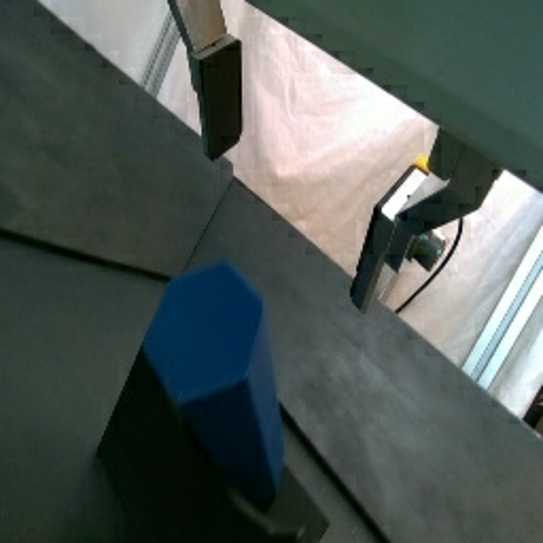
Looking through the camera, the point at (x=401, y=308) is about 56 cm away.
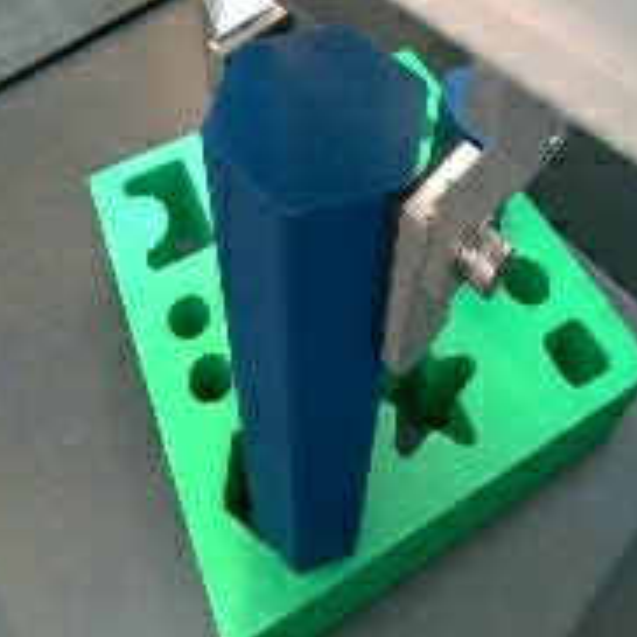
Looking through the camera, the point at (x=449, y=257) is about 11 cm away.
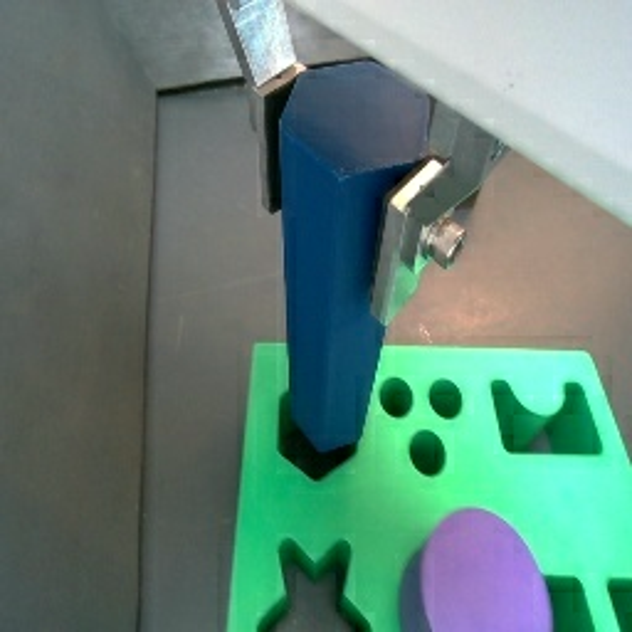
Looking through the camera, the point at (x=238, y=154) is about 44 cm away.
